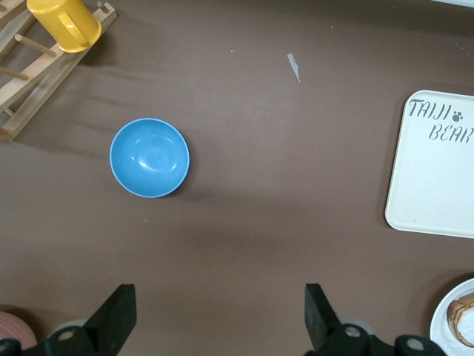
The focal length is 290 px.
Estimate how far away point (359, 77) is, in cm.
52.5
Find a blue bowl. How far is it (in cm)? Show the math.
Location: (149, 150)
Edge pixels: (121, 129), (178, 186)
Size in the image = √((178 - 121)² + (186 - 129)²) = 81 px
Real size ≈ 13.6 cm
Depth = focal length · real size / size in the image = 290 · 13.6 / 81 = 48.7 cm
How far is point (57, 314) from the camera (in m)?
0.575
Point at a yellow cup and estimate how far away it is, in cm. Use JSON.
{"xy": [67, 18], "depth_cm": 40.5}
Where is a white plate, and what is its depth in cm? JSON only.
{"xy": [441, 335], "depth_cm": 57.6}
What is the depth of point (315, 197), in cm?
55.1
